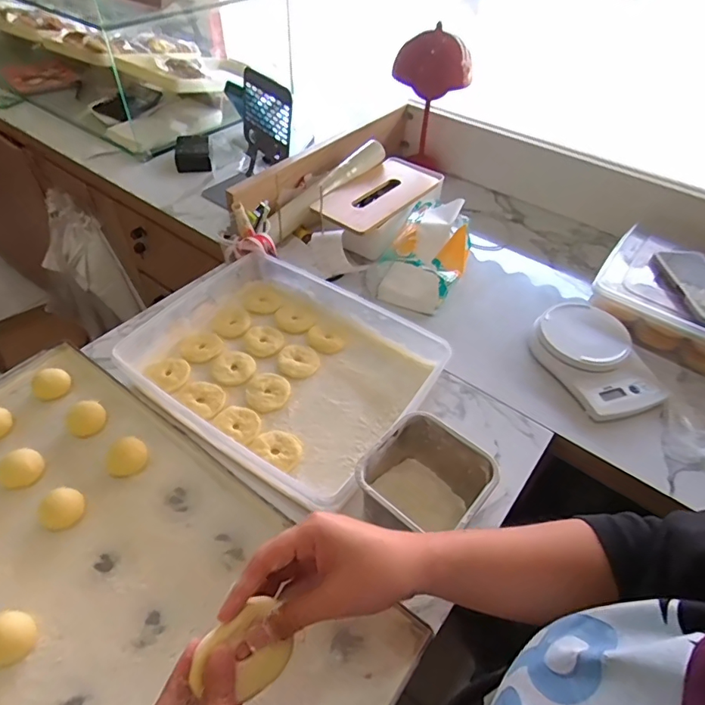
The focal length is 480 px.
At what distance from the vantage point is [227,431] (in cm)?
60.2

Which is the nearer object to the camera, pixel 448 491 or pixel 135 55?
pixel 448 491

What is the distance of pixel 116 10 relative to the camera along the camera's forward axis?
5.338 ft

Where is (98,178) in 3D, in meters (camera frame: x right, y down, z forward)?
(-0.541, -0.372, 1.030)

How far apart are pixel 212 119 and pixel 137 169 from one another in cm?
27.8

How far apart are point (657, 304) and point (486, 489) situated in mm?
417

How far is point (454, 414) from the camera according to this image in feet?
2.11

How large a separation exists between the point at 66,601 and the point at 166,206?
28.81 inches

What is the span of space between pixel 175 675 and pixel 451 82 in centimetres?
97.4

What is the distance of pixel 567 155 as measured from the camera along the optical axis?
2.942 ft

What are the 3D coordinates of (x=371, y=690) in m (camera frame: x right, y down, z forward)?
(0.017, 0.300, 0.429)

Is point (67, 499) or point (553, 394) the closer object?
point (67, 499)

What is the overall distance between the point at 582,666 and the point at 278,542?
0.19 metres

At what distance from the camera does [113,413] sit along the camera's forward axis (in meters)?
0.62

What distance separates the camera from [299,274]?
2.439 feet

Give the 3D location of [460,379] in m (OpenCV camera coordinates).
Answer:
(0.152, 0.038, 0.682)

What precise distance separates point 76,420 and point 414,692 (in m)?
0.94

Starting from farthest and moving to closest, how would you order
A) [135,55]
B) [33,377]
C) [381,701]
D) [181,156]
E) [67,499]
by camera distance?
[135,55] → [181,156] → [33,377] → [67,499] → [381,701]

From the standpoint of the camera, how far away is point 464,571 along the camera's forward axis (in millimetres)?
324

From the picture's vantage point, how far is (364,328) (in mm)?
718

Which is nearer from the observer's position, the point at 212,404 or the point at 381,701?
the point at 381,701

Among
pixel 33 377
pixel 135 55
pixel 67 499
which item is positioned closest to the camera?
pixel 67 499

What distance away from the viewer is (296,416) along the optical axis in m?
0.62
